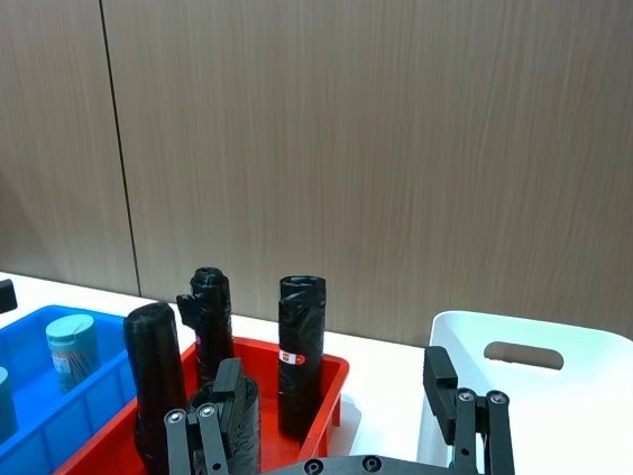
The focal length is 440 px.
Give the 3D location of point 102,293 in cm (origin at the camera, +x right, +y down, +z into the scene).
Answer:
(-36.9, 9.7, 76.7)

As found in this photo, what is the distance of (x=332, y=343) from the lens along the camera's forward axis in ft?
2.09

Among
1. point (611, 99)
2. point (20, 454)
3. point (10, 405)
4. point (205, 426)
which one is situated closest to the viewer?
point (205, 426)

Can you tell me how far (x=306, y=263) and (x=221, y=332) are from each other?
8.03 inches

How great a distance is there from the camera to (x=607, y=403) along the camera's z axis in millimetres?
442

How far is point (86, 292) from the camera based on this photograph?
0.77 meters

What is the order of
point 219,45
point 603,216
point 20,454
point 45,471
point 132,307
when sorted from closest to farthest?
point 20,454 < point 45,471 < point 603,216 < point 219,45 < point 132,307

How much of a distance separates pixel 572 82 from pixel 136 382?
52.1cm

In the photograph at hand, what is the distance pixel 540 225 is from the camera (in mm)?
518

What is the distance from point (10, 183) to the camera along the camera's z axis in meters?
0.76

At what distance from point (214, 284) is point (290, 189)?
0.21m

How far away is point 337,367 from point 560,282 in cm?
29.5

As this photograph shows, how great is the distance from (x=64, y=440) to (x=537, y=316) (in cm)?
53.8

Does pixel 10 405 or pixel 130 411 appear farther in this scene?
pixel 10 405

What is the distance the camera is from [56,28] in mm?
636

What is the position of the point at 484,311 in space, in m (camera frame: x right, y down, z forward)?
(0.220, 0.097, 0.576)

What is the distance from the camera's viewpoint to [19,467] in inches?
14.51

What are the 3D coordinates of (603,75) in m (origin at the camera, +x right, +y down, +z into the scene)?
(0.300, -0.169, 0.450)

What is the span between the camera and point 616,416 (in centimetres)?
43.2

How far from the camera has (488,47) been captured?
476 mm

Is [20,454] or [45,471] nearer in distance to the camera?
[20,454]

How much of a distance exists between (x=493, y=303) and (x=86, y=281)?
0.67 metres

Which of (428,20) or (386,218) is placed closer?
(428,20)
